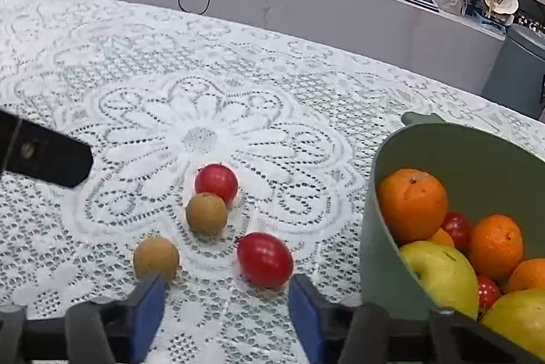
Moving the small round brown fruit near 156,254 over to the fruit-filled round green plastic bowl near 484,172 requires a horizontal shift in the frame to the right.
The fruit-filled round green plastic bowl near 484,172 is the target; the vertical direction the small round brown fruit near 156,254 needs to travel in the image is up.
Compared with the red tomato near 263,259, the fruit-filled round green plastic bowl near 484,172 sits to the right in the photo.
